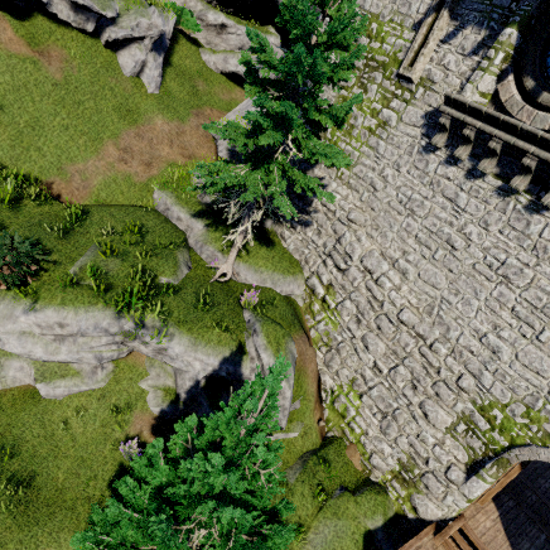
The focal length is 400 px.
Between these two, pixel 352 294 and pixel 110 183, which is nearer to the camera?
pixel 352 294

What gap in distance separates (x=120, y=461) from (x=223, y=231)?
8230mm

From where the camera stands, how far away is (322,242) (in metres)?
14.7

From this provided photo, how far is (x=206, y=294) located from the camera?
42.7 feet

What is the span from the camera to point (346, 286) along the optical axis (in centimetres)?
1360

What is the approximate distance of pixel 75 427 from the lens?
1069 cm

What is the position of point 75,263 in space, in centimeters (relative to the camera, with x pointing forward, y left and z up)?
(1202, 575, 33)

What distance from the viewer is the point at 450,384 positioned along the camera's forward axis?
11113mm

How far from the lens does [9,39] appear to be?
15.5 m

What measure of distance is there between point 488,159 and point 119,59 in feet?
52.0

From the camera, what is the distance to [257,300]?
13.4 metres

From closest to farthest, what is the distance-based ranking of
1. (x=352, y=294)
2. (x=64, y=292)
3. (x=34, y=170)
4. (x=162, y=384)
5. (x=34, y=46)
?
(x=64, y=292), (x=162, y=384), (x=352, y=294), (x=34, y=170), (x=34, y=46)

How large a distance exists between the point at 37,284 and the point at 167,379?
4.29 m

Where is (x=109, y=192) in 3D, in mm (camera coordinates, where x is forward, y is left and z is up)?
(15882, 6298, 3140)

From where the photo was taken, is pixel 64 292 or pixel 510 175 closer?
pixel 510 175

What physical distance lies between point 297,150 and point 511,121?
5.72 m

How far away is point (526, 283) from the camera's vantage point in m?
9.79

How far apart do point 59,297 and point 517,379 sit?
39.2ft

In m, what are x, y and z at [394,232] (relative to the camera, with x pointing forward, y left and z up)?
(12.92, -3.90, 1.35)

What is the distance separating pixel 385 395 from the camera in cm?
1243

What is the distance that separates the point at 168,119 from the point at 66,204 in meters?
6.41

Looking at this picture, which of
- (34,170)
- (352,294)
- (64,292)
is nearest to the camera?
(64,292)
